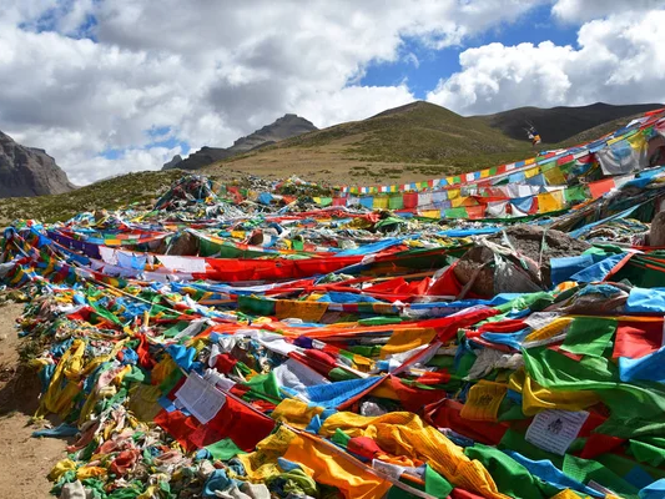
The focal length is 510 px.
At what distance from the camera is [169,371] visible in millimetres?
6133

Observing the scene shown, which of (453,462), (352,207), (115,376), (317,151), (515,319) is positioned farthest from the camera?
(317,151)

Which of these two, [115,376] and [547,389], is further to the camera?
[115,376]

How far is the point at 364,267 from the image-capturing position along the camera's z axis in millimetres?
8801

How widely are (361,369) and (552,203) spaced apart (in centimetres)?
1310

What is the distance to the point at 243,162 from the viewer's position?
64.7 meters

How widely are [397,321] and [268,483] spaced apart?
269 centimetres

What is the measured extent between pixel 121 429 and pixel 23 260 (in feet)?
33.2

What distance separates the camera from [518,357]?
13.6 feet

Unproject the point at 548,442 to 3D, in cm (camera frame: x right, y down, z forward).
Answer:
(153, 136, 362)

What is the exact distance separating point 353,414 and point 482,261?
314cm

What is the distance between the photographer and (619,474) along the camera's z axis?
3.27 m

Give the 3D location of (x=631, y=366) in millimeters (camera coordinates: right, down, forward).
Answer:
(2106, 820, 3595)

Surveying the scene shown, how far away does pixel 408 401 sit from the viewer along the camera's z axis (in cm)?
458

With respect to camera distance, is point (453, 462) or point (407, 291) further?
point (407, 291)

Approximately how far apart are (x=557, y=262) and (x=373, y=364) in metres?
2.62

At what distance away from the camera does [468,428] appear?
161 inches

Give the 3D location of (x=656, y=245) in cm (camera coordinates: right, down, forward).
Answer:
(430, -6, 677)

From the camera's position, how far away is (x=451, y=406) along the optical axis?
432 centimetres

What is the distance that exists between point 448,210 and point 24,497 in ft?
48.4

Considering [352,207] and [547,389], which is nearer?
[547,389]

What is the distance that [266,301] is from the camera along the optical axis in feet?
25.6

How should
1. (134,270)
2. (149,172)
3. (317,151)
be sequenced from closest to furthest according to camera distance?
(134,270), (149,172), (317,151)
